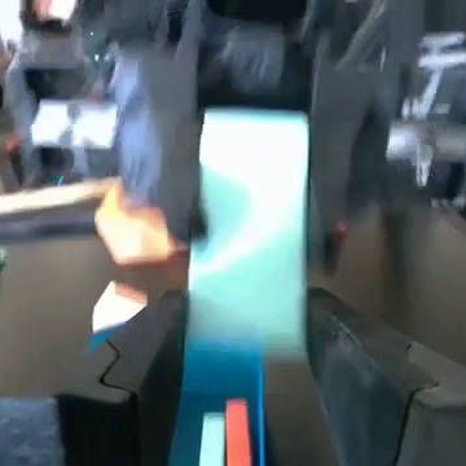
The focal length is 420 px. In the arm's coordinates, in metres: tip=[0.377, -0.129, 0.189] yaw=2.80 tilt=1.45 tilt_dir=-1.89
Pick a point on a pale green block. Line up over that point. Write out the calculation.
Pale green block: pixel (250, 233)
Spot straight below the gripper: (250, 309)
Gap right in the image: about 0.003 m
Gap up in the image: about 0.006 m
Image right, in the arm's axes = (cos(yaw), sin(yaw)) = (cos(2.80), sin(2.80)) = (-0.942, 0.335)
Image up, in the arm's axes = (-sin(yaw), cos(yaw)) = (-0.335, -0.942)
Move = gap right * image right + gap up * image up = 0.003 * (-0.942, 0.335) + 0.006 * (-0.335, -0.942) = (-0.005, -0.005) m
Goal = tip + move = (0.377, -0.129) + (-0.005, -0.005) = (0.372, -0.134) m
Length of the move = sqrt((-0.005)^2 + (-0.005)^2) = 0.007 m
Lined up to begin with (within 0.02 m)? 0.007 < 0.02, so yes
